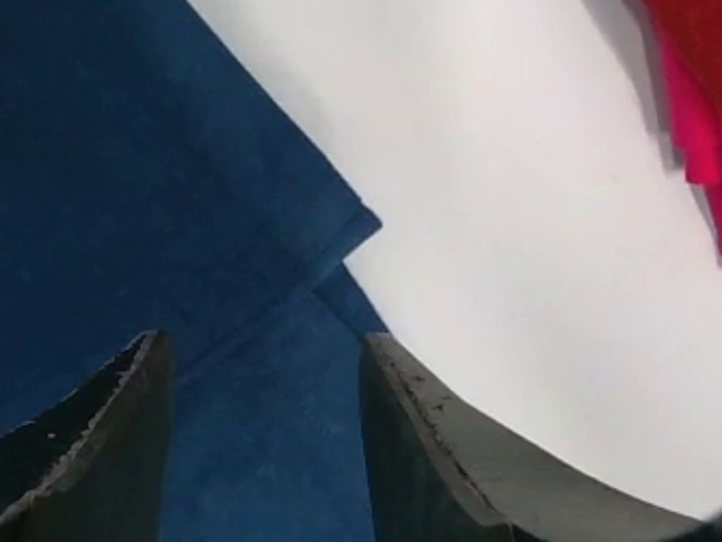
[request] Exercise: find the lateral displacement from the fingertips to the blue cloth at <42, 175>.
[reply] Left by 4.5 centimeters
[request] How far does the TCP still need to travel forward to reach the level of the blue cloth at <42, 175>?
[reply] Roughly 4.0 centimeters
